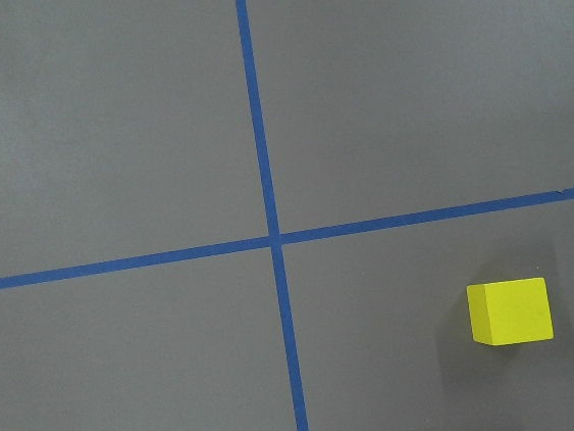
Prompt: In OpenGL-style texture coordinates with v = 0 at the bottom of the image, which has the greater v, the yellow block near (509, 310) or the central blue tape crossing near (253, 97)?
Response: The central blue tape crossing

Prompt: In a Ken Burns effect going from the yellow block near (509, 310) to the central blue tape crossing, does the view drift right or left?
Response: Left

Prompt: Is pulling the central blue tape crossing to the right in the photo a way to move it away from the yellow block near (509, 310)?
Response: No

